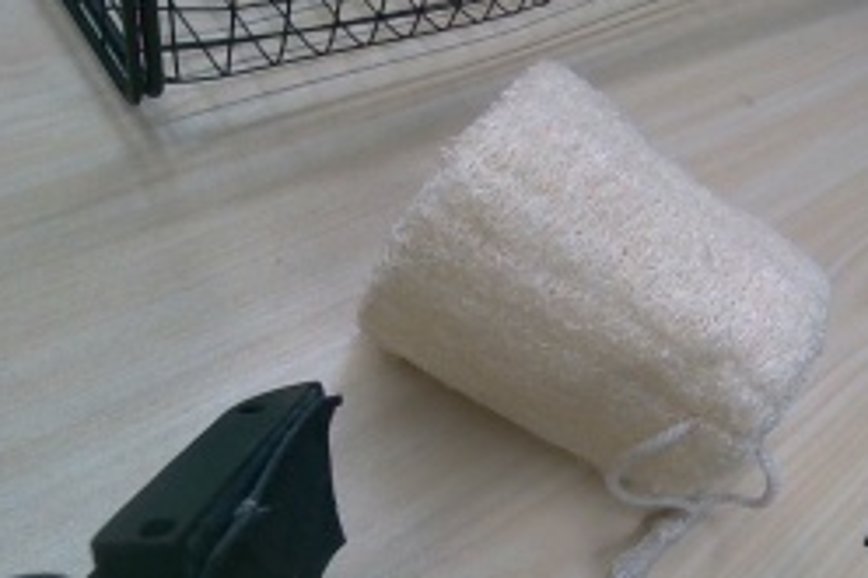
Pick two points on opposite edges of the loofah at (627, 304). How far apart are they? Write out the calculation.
True size ≈ 5.6 cm
Endpoints: (514, 418), (727, 205)
Apparent size = sqrt((727 - 514)^2 + (418 - 205)^2) = 301 px
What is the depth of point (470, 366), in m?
0.14
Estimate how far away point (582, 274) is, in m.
0.12
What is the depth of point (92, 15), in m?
0.18
